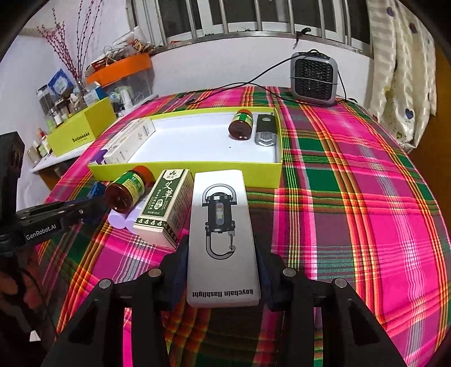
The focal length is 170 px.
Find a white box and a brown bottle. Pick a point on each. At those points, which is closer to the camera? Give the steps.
White box: pixel (223, 274), depth: about 9.3 cm
Brown bottle: pixel (124, 191), depth: about 14.4 cm
Depths: 9.3 < 14.4
Closer to the camera: white box
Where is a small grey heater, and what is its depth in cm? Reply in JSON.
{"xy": [313, 73], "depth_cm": 29.8}
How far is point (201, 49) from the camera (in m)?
0.562
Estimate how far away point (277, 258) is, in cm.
8.9
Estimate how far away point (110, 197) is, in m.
0.145
